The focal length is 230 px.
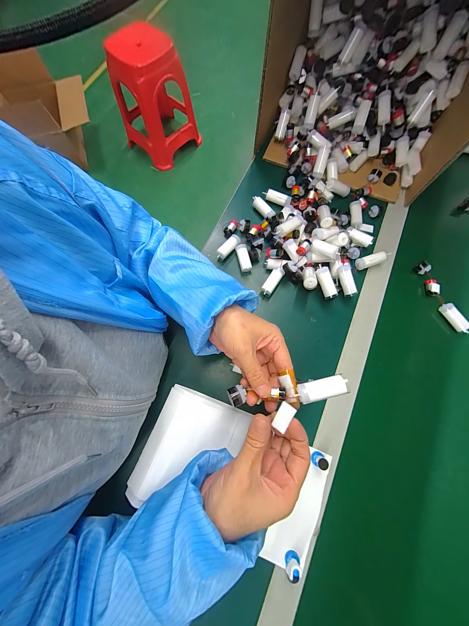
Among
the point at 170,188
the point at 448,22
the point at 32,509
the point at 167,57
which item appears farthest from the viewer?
the point at 170,188

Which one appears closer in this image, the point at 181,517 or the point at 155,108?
the point at 181,517

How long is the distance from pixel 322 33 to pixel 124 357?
659 mm

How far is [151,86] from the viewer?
3.427 ft

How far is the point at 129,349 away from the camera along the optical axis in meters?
0.264

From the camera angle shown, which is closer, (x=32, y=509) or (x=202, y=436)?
(x=32, y=509)

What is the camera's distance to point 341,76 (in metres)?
0.442

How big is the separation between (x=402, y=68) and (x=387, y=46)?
5.1cm

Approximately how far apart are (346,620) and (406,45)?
1.615 m

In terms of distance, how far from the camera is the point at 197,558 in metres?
0.195

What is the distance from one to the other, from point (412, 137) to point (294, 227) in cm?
33.2

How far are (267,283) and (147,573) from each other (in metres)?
0.361

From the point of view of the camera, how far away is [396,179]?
45.9 centimetres

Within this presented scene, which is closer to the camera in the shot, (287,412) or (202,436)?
(287,412)

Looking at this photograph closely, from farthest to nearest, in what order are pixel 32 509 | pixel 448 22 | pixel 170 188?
pixel 170 188, pixel 448 22, pixel 32 509

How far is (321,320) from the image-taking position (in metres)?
0.398

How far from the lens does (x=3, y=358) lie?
0.463 ft

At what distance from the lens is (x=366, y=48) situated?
1.343ft

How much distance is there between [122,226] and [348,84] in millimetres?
537

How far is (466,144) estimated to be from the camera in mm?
345

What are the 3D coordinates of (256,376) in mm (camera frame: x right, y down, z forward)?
(24, 70, 252)

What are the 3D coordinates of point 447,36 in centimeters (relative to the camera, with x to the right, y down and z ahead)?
(33.7, -43.6, 36.0)

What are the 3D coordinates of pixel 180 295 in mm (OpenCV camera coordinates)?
(-64, -21, 272)
